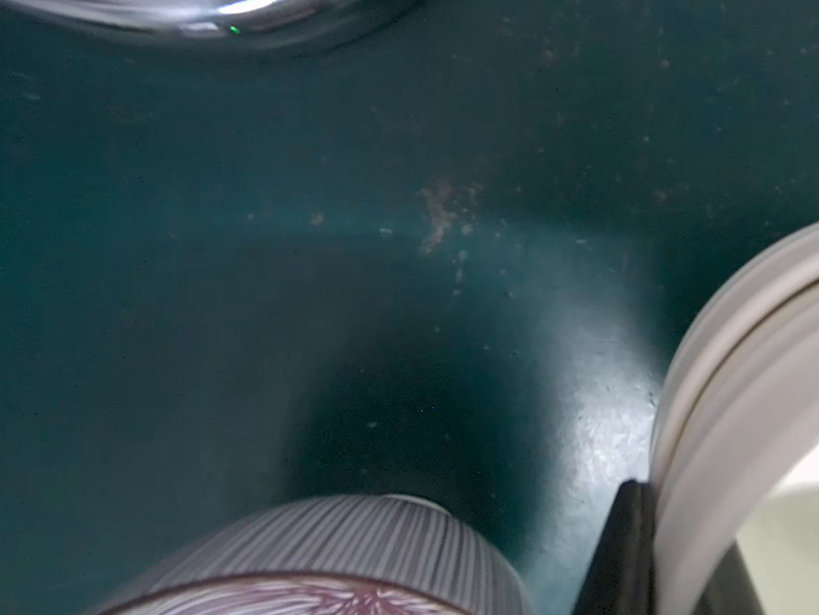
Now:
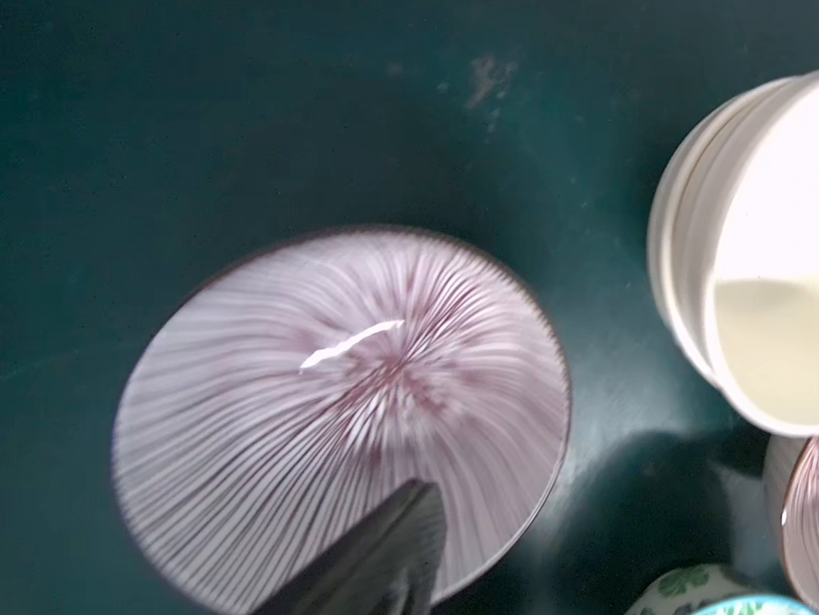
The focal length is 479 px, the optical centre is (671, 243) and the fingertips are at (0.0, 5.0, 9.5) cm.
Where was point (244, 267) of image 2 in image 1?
out of view
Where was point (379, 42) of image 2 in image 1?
[289, 189]
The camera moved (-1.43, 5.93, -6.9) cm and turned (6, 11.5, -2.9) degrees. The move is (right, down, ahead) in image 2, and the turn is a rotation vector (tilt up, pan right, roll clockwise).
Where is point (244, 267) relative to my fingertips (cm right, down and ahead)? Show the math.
Same point in image 1: out of view, so can't triangulate
Depth ~ 12.7 cm
Right of the camera = (x - centre x) * depth / focal length = (244 - 671) * 12.7 / 479 = -11.3 cm
Down from the camera = (y - centre y) * depth / focal length = (267 - 243) * 12.7 / 479 = 0.6 cm
Offset = (right, down, depth) - fingertips = (-11.3, 0.6, 12.7) - (0.0, 5.0, 9.5) = (-11.3, -4.4, 3.2) cm
Would the fingertips close on that exact spot? no
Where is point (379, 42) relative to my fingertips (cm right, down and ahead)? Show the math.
Same point in image 1: (289, 189)
Lens distortion: small
With the camera's turn undone = (289, 189) rotated by (-6, -11.5, 2.9) degrees = (107, 207)
Shift in x = 107 - 379 = -272 px
Pixels from centre = 107 - 671 = -564 px
Depth = (focal length * move right - pixels from centre * move ahead) / shift = (479 * (-1.43) - (-564) * (-6.9)) / (-272) = (-684.97 - 3891.6) / (-272) = -4576.57 / (-272) = 16.8 cm
Right of the camera ~ -10.3 cm
Down from the camera ~ -6.6 cm
Offset = (right, down, depth) - fingertips = (-10.3, -6.6, 16.8) - (0.0, 5.0, 9.5) = (-10.3, -11.6, 7.3) cm
Would the fingertips close on that exact spot? no
